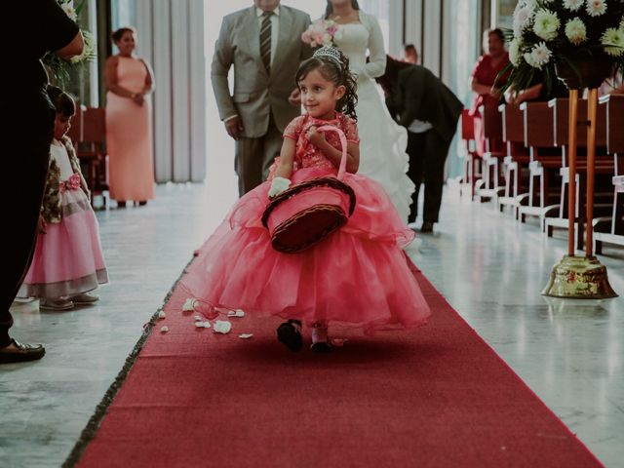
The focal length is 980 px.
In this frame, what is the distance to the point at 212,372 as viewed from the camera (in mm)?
3096

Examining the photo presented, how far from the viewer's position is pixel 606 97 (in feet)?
20.4

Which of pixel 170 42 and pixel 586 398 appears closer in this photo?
pixel 586 398

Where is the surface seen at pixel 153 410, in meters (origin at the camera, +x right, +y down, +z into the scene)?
(-0.43, 0.48, 2.62)

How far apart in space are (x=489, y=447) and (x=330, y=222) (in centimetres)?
114

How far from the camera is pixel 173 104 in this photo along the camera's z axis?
1734cm

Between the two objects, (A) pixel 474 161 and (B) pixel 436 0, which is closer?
(A) pixel 474 161

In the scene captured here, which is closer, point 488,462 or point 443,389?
point 488,462

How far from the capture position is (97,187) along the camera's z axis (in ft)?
39.0

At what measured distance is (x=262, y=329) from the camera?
3.91 metres

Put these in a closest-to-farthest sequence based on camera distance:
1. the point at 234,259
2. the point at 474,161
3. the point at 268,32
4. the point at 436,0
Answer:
the point at 234,259, the point at 268,32, the point at 474,161, the point at 436,0

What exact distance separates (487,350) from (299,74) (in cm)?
120

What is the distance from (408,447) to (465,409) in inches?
14.8

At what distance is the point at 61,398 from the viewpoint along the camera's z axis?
9.35 feet

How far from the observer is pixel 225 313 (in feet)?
13.7

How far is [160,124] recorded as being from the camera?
17.3 m

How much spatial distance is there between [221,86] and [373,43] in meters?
1.31

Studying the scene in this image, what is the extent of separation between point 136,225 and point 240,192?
3.00 metres

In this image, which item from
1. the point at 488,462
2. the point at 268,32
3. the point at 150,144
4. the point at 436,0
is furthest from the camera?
the point at 436,0

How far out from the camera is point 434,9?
1681 cm

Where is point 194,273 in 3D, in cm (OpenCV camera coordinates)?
(-42, 14, 349)

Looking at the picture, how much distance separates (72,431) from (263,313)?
93cm

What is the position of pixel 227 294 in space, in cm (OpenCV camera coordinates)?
(-28, 20, 329)
